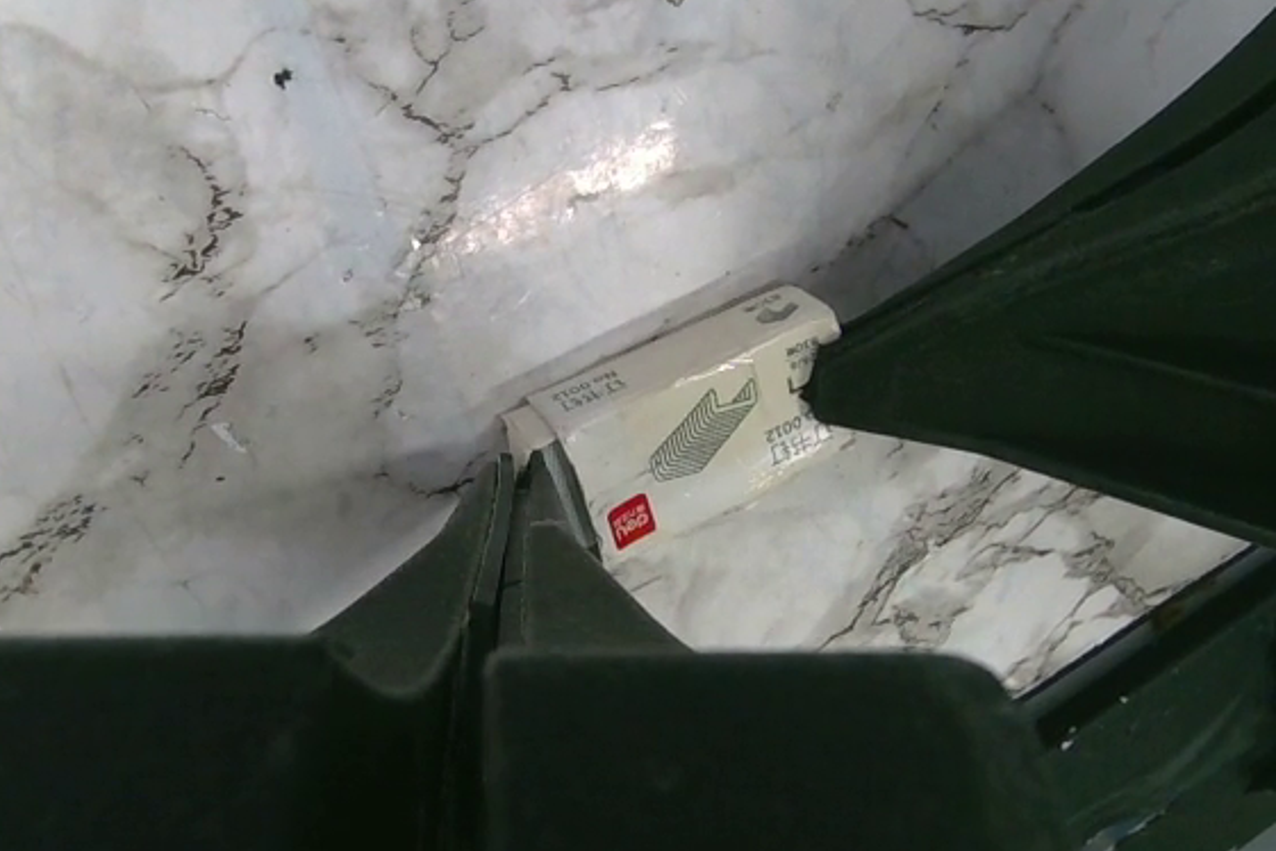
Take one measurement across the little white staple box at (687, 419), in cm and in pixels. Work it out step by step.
Actual span ≈ 3.3 cm
Endpoints: (653, 342), (727, 508)
Span in pixels = √((727 - 653)² + (508 - 342)²) = 182 px
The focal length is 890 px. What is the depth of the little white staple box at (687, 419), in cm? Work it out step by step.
Distance from the camera = focal length · actual span / span in pixels = 890 · 3.3 / 182 = 16.1 cm
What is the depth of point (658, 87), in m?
0.15
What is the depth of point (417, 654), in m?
0.07
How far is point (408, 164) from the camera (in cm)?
13.6
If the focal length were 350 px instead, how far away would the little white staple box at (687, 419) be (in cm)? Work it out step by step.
Distance from the camera = focal length · actual span / span in pixels = 350 · 3.3 / 182 = 6.3 cm
